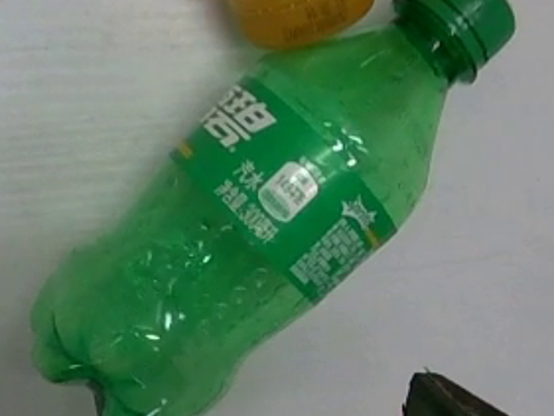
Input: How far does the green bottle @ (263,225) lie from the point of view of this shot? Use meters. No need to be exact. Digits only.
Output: 0.20
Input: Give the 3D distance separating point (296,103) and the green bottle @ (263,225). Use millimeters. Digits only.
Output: 33
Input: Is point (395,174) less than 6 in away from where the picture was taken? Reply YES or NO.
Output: NO
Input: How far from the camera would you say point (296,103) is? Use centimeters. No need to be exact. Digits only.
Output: 20
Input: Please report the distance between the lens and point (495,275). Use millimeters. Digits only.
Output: 290
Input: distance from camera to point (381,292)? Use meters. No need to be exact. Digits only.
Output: 0.28
